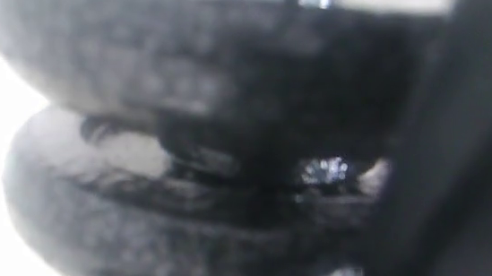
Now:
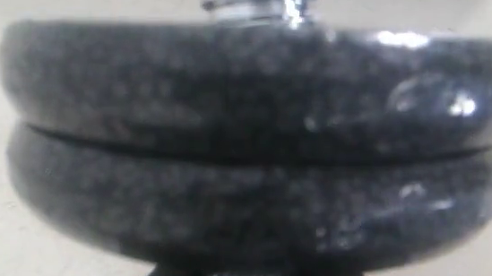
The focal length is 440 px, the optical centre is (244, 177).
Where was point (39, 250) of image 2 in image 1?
out of view
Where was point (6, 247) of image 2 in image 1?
out of view
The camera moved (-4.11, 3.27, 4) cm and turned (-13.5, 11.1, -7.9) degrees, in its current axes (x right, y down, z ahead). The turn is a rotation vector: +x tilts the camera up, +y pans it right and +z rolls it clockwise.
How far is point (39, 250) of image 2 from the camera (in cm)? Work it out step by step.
In image 1: out of view, so can't triangulate
Estimated depth: about 18.8 cm
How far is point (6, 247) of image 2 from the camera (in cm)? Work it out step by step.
In image 1: out of view, so can't triangulate
Estimated depth: about 18.8 cm
